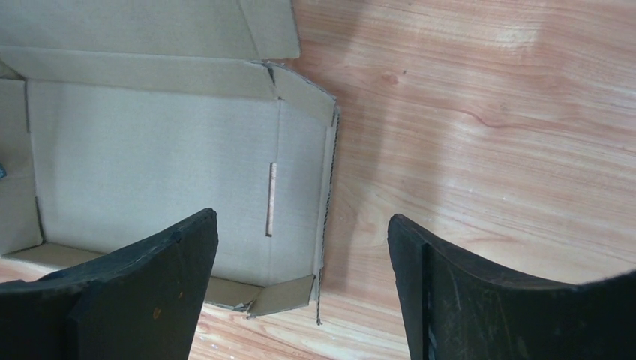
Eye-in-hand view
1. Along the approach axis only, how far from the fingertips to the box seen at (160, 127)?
8.4 centimetres
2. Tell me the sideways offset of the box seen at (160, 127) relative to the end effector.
10.0 centimetres to the left
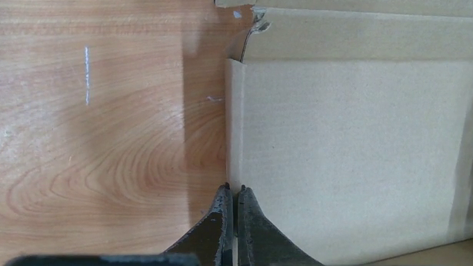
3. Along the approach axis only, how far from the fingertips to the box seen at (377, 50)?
6.8 centimetres
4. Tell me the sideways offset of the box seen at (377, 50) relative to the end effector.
7.2 centimetres to the right
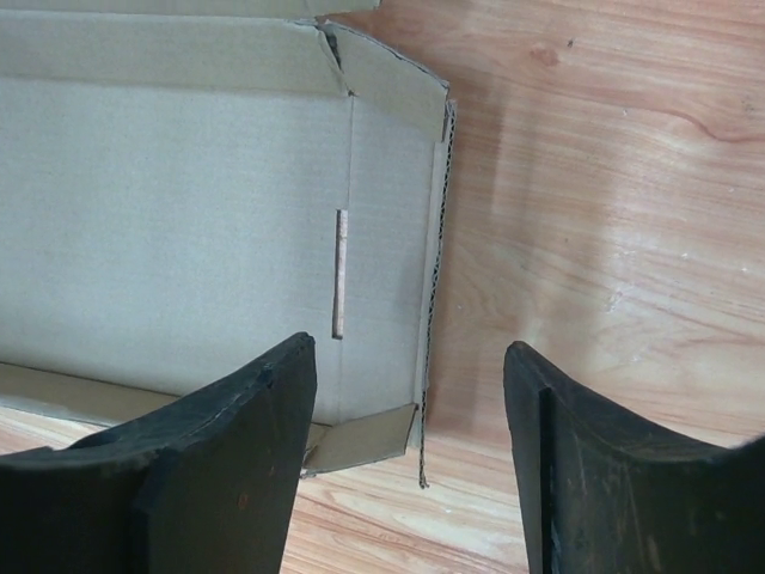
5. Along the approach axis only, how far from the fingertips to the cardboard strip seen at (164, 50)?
9.5 centimetres
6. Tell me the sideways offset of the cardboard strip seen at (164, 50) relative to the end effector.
8.7 centimetres to the left
